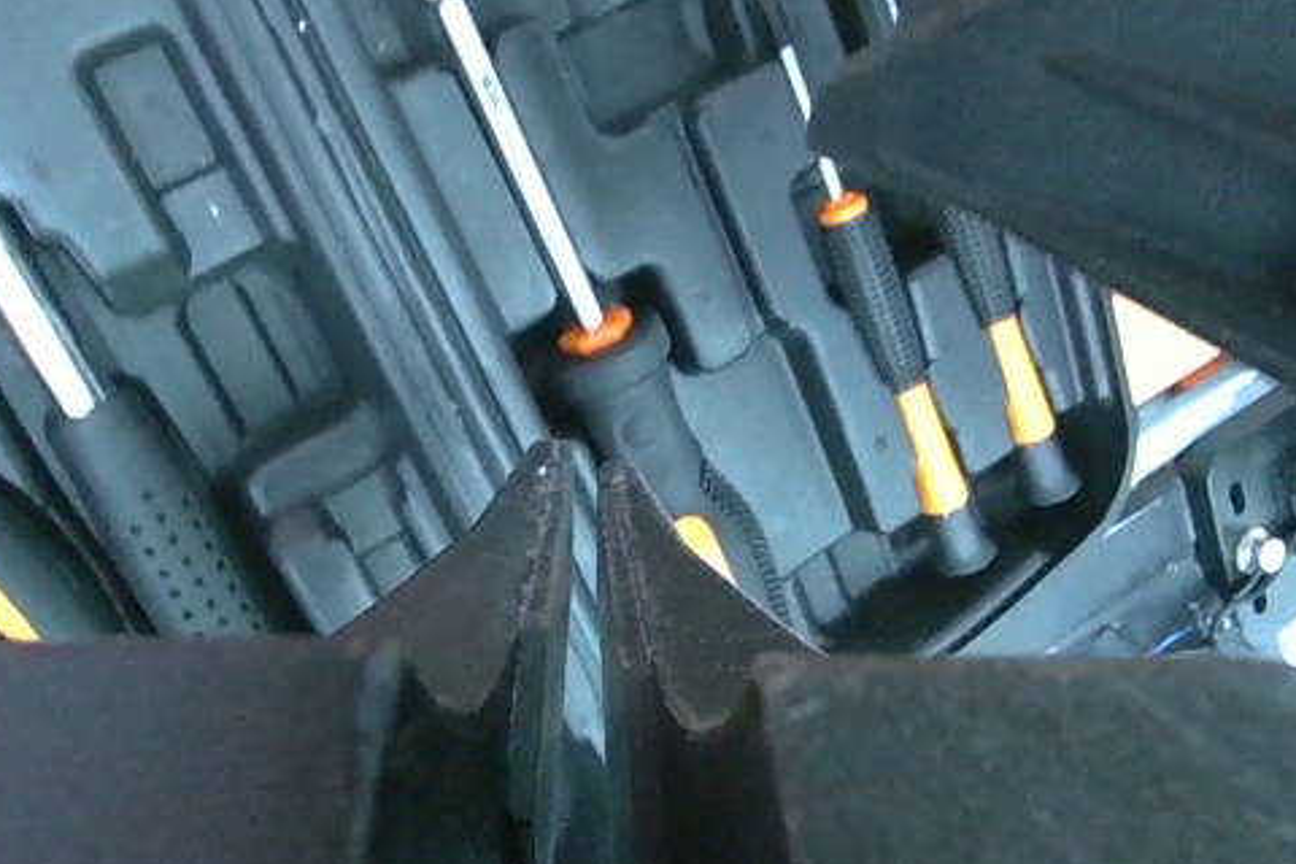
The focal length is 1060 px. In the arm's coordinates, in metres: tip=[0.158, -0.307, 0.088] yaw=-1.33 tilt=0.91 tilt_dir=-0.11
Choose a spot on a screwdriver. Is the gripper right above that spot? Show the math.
Screwdriver: pixel (614, 379)
Spot straight below the gripper: (477, 439)
Gap right in the image ≈ 0.025 m
Gap up in the image ≈ 0.011 m
Image right, in the arm's axes = (cos(yaw), sin(yaw)) = (cos(-1.33), sin(-1.33)) = (0.238, -0.971)
Image up, in the arm's axes = (-sin(yaw), cos(yaw)) = (0.971, 0.238)
Move = gap right × image right + gap up × image up = 0.025 × (0.238, -0.971) + 0.011 × (0.971, 0.238) = (0.017, -0.022) m
Target = tip + move = (0.158, -0.307) + (0.017, -0.022) = (0.175, -0.329) m
Length of the move = √(0.017² + (-0.022)²) = 0.028 m
Lined up (within 0.02 m)? 0.028 ≥ 0.02, so no
